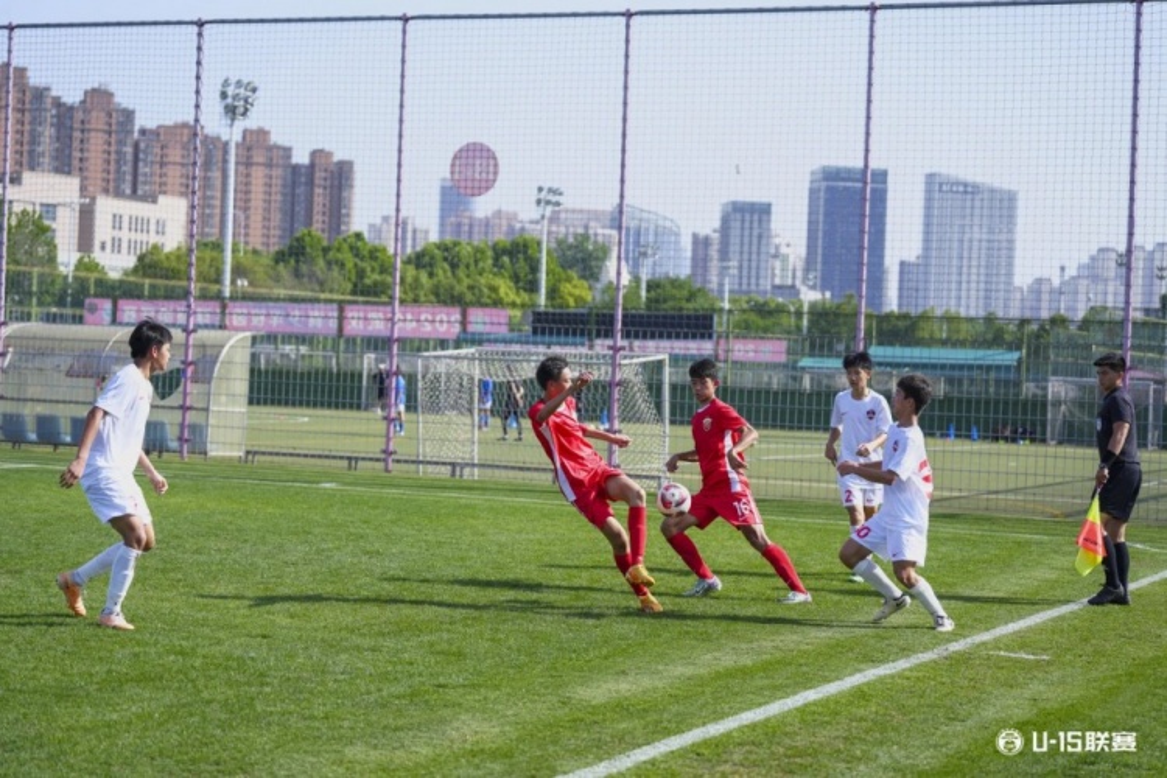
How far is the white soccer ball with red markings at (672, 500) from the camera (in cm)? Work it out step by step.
Edge pixels: (657, 498), (691, 498)
Physical span ≈ 27.7 cm
Span in pixels = 691 - 657 = 34 px
Focal length ≈ 1540 px
Depth = focal length * physical span / span in pixels = 1540 * 27.7 / 34 = 1254.6 cm
